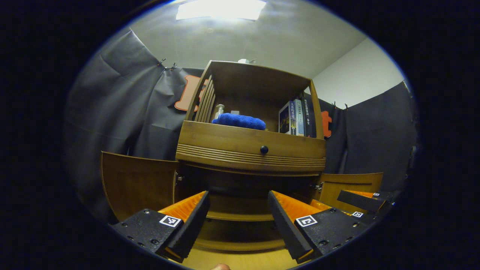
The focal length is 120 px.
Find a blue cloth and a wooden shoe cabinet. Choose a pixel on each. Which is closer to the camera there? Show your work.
Blue cloth: pixel (240, 121), depth ≈ 41.3 cm
Wooden shoe cabinet: pixel (251, 148), depth ≈ 35.2 cm
Comparison: 35.2 < 41.3
Closer: wooden shoe cabinet
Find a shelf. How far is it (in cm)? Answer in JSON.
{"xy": [240, 210], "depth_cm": 42.2}
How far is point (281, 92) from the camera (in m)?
0.695
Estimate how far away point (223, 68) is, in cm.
57.7
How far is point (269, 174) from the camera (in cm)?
34.5
